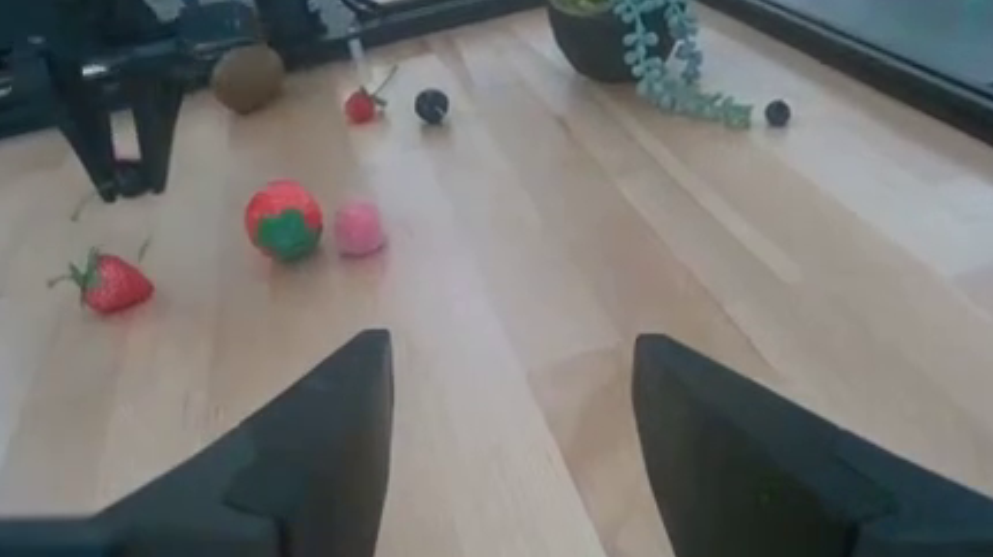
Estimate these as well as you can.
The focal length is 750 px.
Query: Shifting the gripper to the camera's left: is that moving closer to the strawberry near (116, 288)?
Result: yes
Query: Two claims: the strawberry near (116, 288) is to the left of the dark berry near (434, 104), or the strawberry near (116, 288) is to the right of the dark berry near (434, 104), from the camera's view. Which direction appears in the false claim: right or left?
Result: right
